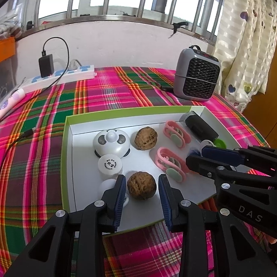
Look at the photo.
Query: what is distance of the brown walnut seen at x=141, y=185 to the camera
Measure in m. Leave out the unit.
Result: 0.116
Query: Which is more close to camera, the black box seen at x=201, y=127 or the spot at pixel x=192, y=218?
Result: spot at pixel x=192, y=218
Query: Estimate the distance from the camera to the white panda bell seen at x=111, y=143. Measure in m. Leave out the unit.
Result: 0.154
